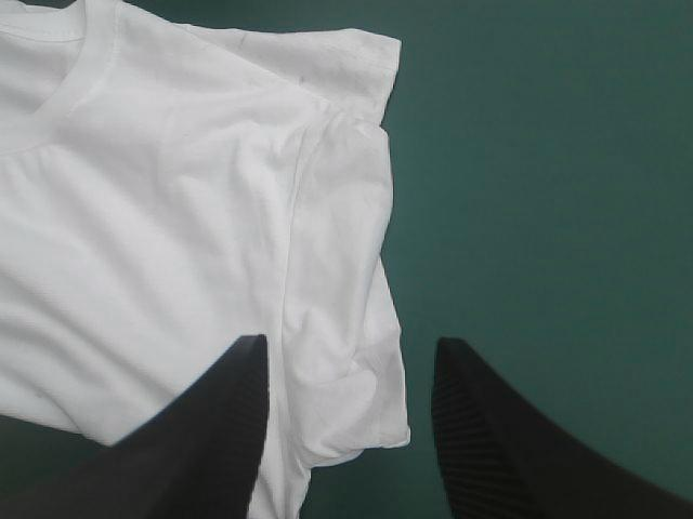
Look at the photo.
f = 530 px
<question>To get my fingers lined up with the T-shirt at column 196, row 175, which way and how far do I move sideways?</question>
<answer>Around 10.5 centimetres left.</answer>
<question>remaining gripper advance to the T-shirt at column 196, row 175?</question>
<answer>Looks like 25.7 centimetres.</answer>
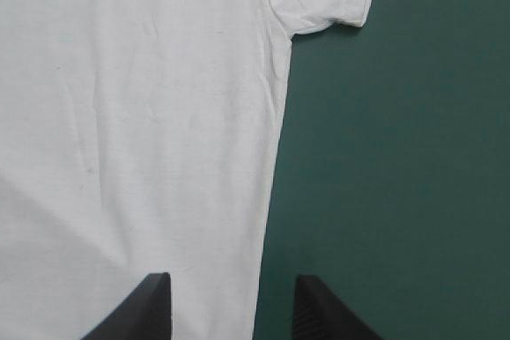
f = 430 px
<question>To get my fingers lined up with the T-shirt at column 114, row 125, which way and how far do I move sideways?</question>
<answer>Around 9.7 centimetres left.</answer>
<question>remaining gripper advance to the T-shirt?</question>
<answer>Looks like 25.7 centimetres.</answer>
